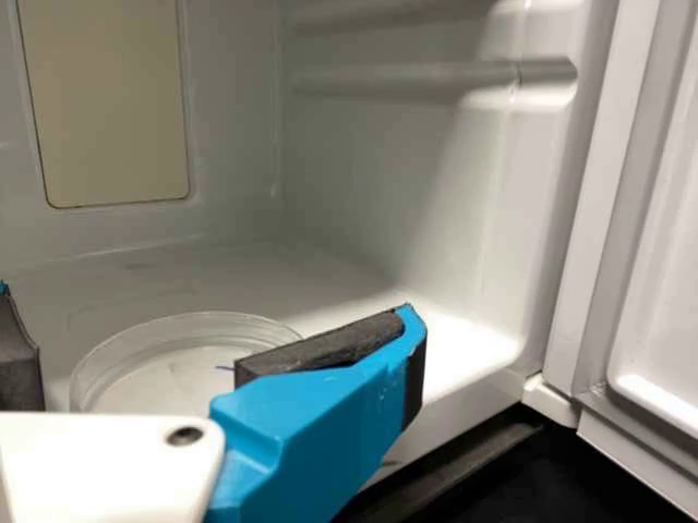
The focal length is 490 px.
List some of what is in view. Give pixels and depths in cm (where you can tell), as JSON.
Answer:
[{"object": "big white box-shaped incubator", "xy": [436, 218], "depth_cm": 29.5}, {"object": "clear round plastic petri dish", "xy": [175, 360]}]

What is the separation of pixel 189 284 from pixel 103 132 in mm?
130

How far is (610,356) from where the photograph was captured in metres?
0.224

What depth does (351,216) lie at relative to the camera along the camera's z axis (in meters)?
0.369

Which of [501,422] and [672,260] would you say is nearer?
[672,260]

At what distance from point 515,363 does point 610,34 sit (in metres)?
0.162

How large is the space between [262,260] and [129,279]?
3.82 inches

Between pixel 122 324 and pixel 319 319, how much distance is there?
0.368 feet

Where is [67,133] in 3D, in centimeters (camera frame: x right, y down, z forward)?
(-19.4, -8.7, 34.4)

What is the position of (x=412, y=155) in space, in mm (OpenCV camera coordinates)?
(42, -64, 305)

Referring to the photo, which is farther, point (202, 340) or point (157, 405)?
point (202, 340)

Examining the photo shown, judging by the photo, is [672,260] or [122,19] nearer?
[672,260]

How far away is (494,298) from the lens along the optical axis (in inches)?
10.59

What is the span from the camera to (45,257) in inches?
14.07

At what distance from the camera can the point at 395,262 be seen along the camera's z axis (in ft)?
1.100

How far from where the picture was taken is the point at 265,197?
44.7cm

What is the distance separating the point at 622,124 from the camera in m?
0.208

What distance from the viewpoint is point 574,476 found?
27.3cm
